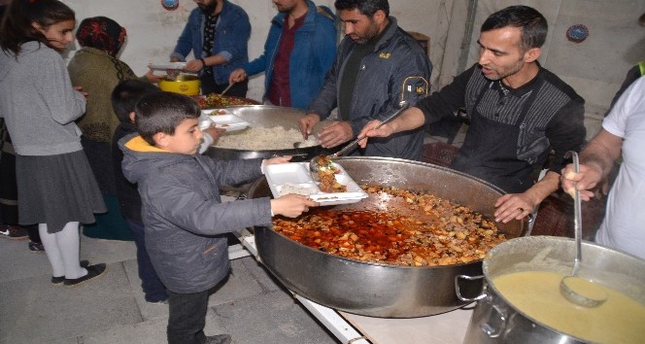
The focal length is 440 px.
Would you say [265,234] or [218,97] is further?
[218,97]

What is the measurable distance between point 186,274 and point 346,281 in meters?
1.07

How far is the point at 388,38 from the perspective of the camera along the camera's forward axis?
10.1 ft

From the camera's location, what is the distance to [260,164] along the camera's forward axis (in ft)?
7.77

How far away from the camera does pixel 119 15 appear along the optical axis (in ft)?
19.8

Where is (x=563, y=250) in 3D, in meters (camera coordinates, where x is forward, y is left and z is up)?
(1.43, -0.79, -0.26)

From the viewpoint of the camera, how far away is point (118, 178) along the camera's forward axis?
2.97 metres

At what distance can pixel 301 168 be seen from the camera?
239cm

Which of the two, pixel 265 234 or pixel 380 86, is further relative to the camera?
pixel 380 86

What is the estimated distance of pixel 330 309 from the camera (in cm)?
182

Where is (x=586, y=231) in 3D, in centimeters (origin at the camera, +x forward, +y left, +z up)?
(316, -190, -43)

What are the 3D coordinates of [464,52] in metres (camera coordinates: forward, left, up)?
(8.55, -2.78, 2.32)

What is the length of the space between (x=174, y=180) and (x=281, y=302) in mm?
1841

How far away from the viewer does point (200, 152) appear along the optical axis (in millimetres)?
2486

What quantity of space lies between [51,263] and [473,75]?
339cm

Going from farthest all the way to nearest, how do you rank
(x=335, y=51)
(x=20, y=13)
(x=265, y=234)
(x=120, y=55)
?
(x=120, y=55)
(x=335, y=51)
(x=20, y=13)
(x=265, y=234)

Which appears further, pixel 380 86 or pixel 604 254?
pixel 380 86

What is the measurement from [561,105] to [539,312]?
1434 mm

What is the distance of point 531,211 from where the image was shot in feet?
6.45

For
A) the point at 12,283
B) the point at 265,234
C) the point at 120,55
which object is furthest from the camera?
the point at 120,55

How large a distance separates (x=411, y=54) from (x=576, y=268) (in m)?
1.96

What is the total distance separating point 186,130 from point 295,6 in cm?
266

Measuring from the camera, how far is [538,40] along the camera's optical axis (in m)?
2.26
